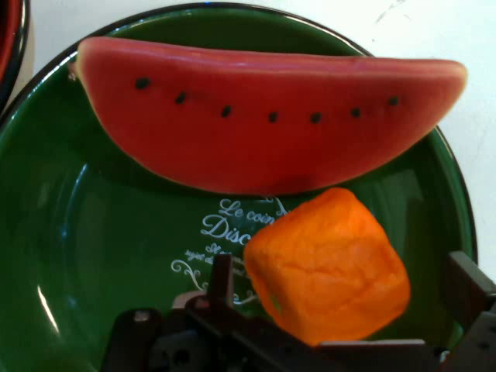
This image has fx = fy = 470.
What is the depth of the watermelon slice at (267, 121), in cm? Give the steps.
Real size: about 13.7 cm
Edge pixels: (94, 110), (427, 132)
Size in pixels = sqrt((427 - 94)^2 + (132 - 110)^2) = 334 px
Depth = focal length * real size / size in pixels = 470 * 13.7 / 334 = 19.3 cm
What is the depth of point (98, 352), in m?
0.210
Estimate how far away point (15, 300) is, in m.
0.200
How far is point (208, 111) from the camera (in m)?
0.180
